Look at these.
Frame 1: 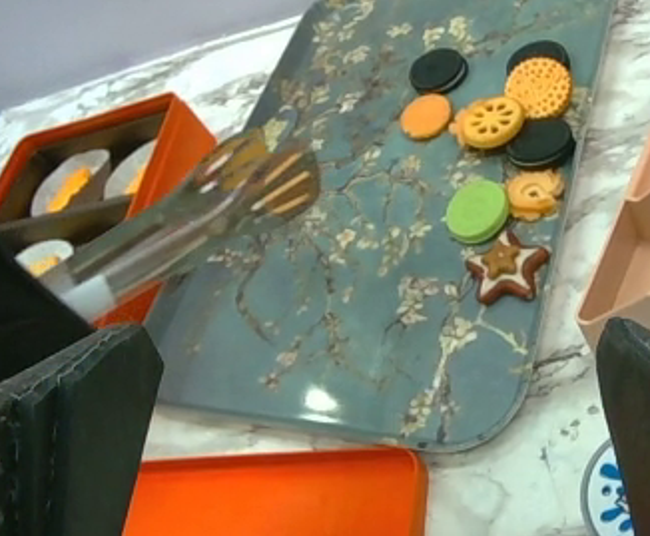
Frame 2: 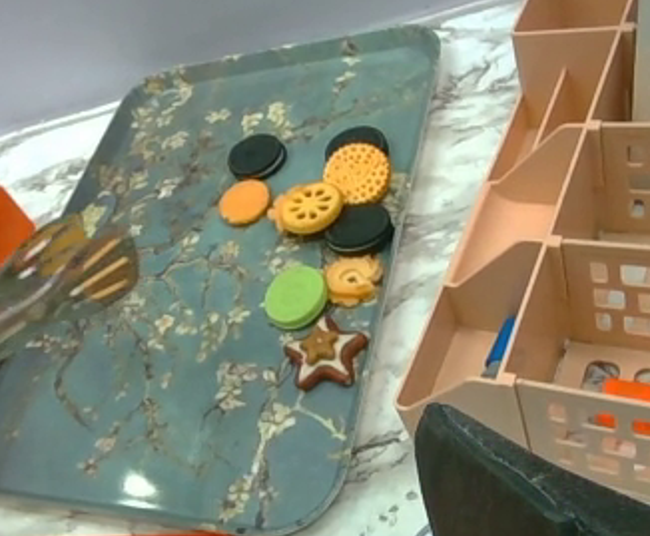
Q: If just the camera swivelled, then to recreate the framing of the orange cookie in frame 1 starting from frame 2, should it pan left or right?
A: Left
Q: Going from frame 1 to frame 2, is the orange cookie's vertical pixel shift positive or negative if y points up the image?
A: Negative
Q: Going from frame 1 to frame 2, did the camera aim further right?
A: Yes
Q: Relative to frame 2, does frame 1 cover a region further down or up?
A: Down
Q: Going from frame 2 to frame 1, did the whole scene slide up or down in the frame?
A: Up
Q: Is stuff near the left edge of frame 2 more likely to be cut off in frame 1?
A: No
